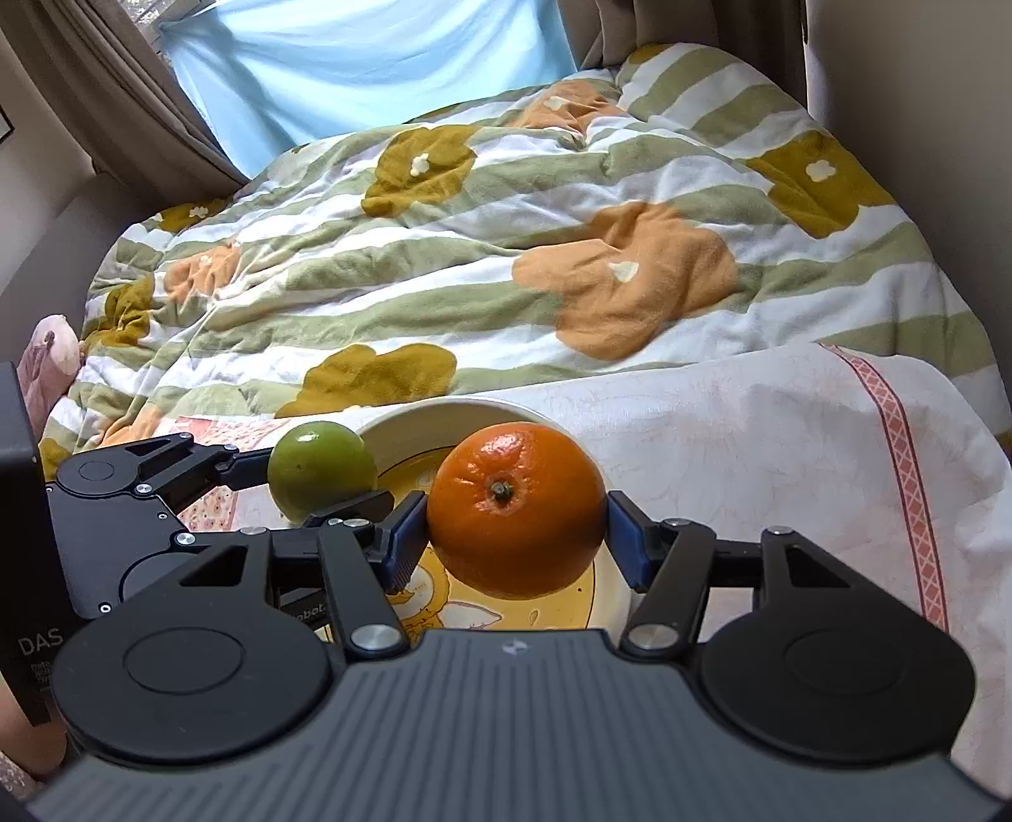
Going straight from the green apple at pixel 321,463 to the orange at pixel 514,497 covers 11.7 cm.
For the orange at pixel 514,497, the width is 4.9 cm.
